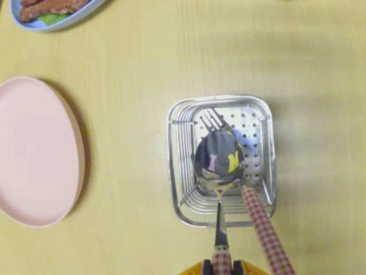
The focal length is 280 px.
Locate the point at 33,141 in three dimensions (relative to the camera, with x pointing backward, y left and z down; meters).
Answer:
(-0.348, 0.207, 0.005)

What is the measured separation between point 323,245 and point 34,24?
0.509m

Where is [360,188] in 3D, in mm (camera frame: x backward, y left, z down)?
(-274, -202, 68)

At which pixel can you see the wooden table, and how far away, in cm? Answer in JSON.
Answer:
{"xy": [347, 84], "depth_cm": 27.4}

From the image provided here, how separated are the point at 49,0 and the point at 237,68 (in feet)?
0.920

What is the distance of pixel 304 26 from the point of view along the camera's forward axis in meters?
0.281

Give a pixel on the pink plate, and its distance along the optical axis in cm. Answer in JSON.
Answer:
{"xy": [29, 151], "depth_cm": 35.0}

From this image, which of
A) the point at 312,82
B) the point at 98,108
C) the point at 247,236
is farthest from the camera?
the point at 98,108

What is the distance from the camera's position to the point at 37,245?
35.9 centimetres

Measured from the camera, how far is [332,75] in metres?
0.278

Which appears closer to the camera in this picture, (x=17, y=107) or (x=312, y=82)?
(x=312, y=82)

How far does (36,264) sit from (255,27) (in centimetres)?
50.0

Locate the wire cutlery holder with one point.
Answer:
(257, 156)

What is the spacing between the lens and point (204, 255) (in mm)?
317

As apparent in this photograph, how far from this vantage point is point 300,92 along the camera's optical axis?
0.286m

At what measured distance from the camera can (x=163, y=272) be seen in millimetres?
327

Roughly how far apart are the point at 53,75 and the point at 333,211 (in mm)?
403

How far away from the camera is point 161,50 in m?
0.316

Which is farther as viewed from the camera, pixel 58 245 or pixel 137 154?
pixel 58 245

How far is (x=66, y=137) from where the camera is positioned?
33.4 centimetres

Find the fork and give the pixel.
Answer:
(266, 233)
